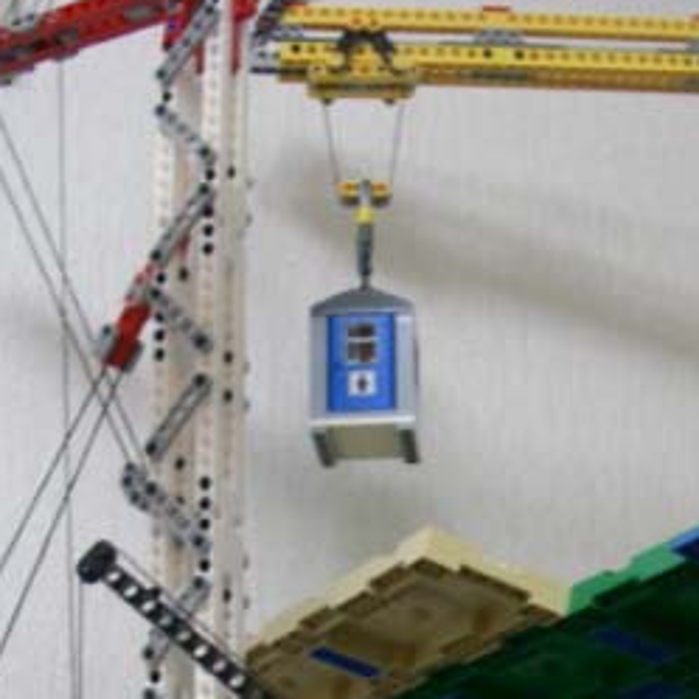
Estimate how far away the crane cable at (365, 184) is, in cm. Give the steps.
Edges: (405, 99), (361, 286)
True span ≈ 9.4 cm
Span in pixels = √((405 - 361)² + (286 - 99)²) = 192 px
Focal length ≈ 1970 px
Distance from the camera = focal length · true span / span in pixels = 1970 · 9.4 / 192 = 96.4 cm
